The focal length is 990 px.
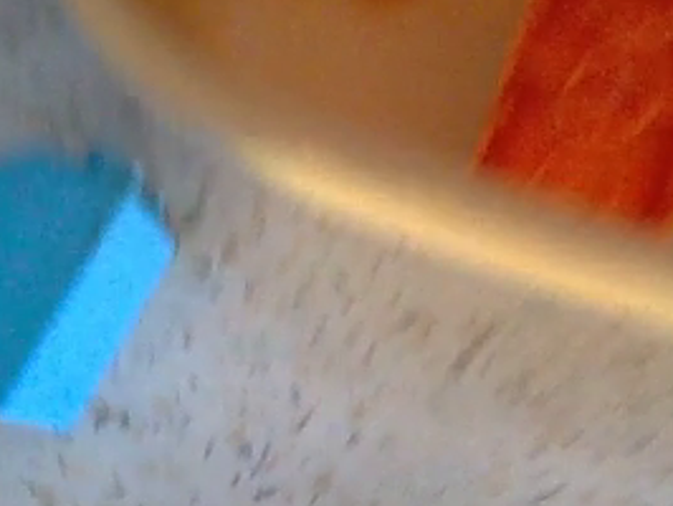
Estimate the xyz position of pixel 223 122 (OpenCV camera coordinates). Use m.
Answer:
(-0.013, -0.014, 0.114)

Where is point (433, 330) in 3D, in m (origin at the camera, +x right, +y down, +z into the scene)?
(0.017, 0.014, 0.173)

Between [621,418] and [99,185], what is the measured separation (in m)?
0.094

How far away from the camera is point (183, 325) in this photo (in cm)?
17.6

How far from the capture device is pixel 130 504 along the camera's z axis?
16.8cm

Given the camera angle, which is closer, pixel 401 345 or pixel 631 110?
pixel 631 110

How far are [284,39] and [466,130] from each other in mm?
36

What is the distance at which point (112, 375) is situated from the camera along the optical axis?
0.572ft

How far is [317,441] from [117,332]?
0.128ft

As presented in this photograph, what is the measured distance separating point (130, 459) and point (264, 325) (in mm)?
33

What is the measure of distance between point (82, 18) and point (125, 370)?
0.243 feet

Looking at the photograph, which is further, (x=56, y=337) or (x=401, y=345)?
(x=401, y=345)

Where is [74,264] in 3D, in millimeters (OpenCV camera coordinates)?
(-38, 2, 146)

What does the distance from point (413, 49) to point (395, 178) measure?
0.249ft

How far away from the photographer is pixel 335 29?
0.599 ft

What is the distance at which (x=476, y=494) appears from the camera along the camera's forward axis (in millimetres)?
166

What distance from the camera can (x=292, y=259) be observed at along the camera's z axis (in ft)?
0.583

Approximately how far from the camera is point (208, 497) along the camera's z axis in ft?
0.552

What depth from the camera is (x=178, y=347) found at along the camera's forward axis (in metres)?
0.175

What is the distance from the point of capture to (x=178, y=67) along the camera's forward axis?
11.5 cm
